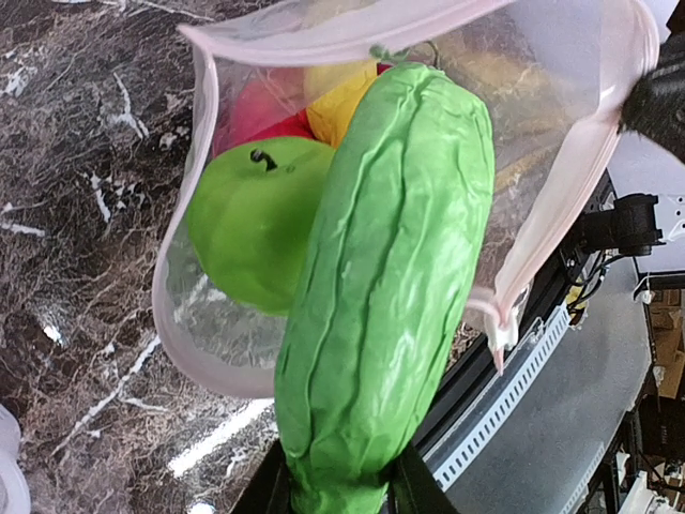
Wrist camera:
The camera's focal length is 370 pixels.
Depth of the spot at (130, 448) from the viewer?
Answer:
Looks like 23.1 cm.
Does the spot at (141, 244) or the spot at (579, 342) sit farther from the camera?
Answer:
The spot at (579, 342) is farther.
Is the spot at (81, 69) or the spot at (640, 248) the nearer one?
Answer:
The spot at (81, 69).
Pick the farther one: the spot at (215, 398) or the spot at (600, 155).
Answer:
The spot at (215, 398), by depth.
